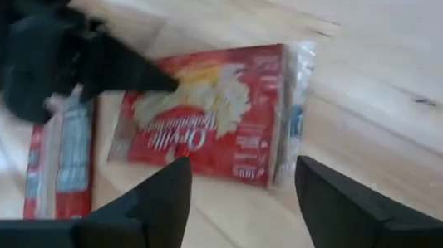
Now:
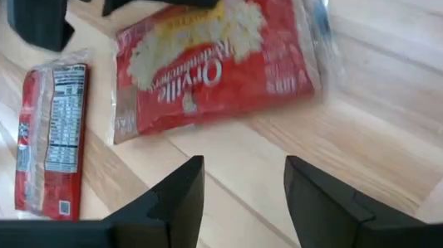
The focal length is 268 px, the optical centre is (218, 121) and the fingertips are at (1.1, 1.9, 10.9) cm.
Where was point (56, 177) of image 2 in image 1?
[67, 195]
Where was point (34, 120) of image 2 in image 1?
[45, 147]
